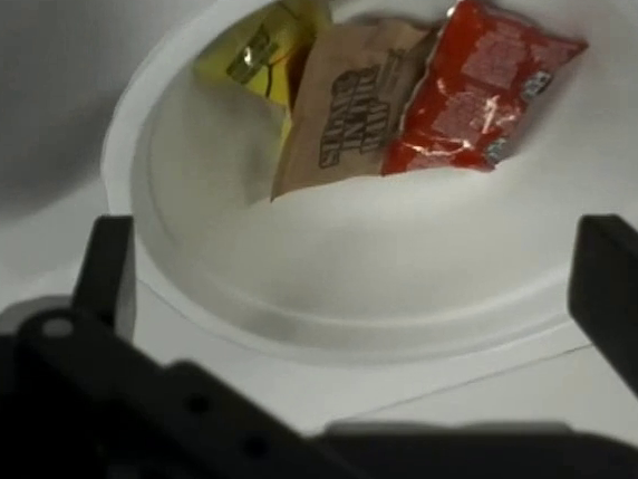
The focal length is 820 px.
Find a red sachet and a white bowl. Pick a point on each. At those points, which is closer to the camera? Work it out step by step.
Red sachet: pixel (494, 64), depth ≈ 22.4 cm
White bowl: pixel (375, 267), depth ≈ 26.4 cm
Comparison: 22.4 < 26.4
Closer to the camera: red sachet
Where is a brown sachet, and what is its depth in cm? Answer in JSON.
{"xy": [365, 64], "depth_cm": 22.8}
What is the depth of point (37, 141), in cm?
26.8
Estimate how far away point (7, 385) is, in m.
0.111
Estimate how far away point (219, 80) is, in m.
0.232
